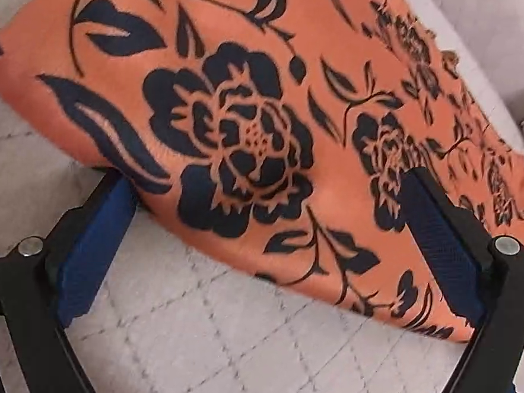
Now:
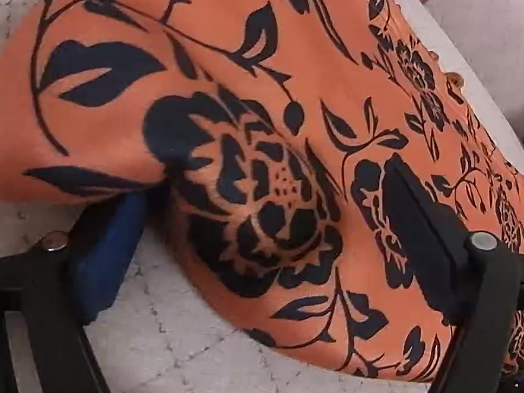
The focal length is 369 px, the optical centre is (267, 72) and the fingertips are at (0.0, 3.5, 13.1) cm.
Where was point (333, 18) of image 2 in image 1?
out of view
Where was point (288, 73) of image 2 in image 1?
[293, 32]
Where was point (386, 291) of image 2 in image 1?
[375, 232]
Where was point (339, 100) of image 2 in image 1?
[340, 59]
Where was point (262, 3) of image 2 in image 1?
out of view
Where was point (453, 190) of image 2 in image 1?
[446, 154]
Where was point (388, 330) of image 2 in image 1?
[381, 269]
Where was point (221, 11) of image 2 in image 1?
out of view
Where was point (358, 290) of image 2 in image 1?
[341, 227]
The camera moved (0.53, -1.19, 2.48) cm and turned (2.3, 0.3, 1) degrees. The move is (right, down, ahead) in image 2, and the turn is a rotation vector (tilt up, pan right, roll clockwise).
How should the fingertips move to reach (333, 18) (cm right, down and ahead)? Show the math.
Same point in image 1: out of view, so can't triangulate
Estimated depth: about 18.9 cm
Right of the camera = (x - centre x) * depth / focal length = (333 - 267) * 18.9 / 369 = 3.4 cm
Down from the camera = (y - centre y) * depth / focal length = (18 - 72) * 18.9 / 369 = -2.8 cm
Offset = (right, down, depth) - fingertips = (3.4, -2.8, 18.9) - (0.0, 3.5, 13.1) = (3.4, -6.3, 5.8) cm
Between the fingers? no
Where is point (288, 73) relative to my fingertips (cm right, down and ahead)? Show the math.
Same point in image 1: (293, 32)
Lens distortion: small
Without the rotation = (293, 32) rotated by (-2.3, -0.3, -1) degrees = (290, 47)
Disparity in y = 47 - 73 = -26 px
Pixels from centre = 47 - 72 = -25 px
Depth = (focal length * move down - pixels from centre * move ahead) / disparity = (369 * (-1.19) - (-25) * 2.48) / (-26) = (-439.11 - (-62)) / (-26) = -377.11 / (-26) = 14.5 cm
Right of the camera = (x - centre x) * depth / focal length = (288 - 267) * 14.5 / 369 = 0.8 cm
Down from the camera = (y - centre y) * depth / focal length = (73 - 72) * 14.5 / 369 = 0.0 cm
Offset = (right, down, depth) - fingertips = (0.8, 0.0, 14.5) - (0.0, 3.5, 13.1) = (0.8, -3.5, 1.4) cm
Between the fingers? no
